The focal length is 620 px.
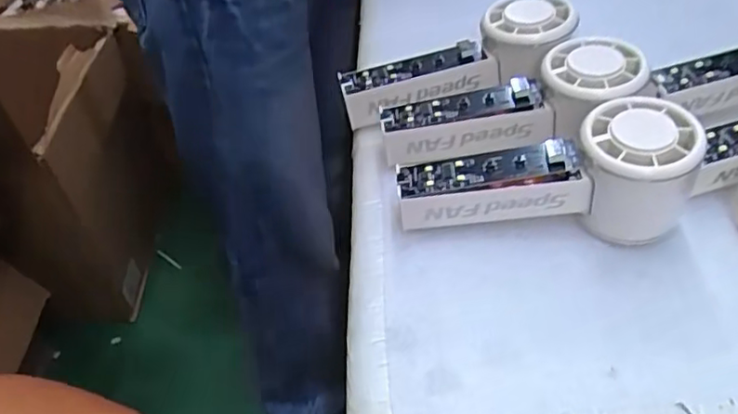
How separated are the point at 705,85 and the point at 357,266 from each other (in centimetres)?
24.2

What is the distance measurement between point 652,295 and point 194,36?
42.0cm

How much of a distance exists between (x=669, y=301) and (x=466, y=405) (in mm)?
121

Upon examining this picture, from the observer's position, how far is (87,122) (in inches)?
43.51

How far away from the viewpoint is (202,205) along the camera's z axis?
1.293 metres

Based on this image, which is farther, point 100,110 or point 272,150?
point 100,110

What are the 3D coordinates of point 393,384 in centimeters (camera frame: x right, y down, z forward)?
(1.1, 8.1, 28.1)

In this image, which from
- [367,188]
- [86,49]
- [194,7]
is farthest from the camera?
[86,49]

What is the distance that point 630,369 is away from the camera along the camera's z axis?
0.930ft

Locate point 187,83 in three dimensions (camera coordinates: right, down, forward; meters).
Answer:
(-0.171, -0.117, 0.580)

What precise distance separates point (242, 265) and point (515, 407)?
54.5 cm

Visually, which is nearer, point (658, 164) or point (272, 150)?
point (658, 164)

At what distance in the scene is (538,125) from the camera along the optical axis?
1.179 ft

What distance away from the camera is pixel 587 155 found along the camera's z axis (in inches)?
12.15

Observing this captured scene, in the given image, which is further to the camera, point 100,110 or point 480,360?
point 100,110

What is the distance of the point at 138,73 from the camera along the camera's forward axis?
43.71 inches

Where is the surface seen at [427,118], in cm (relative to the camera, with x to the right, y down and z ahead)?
(3.4, -5.2, 35.9)

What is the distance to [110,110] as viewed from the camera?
1.114 m

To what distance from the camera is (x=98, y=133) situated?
1124 millimetres

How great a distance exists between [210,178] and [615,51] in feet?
1.508

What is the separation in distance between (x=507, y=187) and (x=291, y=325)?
0.551 m

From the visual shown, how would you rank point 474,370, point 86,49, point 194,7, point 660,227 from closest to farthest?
point 474,370, point 660,227, point 194,7, point 86,49

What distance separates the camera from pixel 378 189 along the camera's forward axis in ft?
1.193
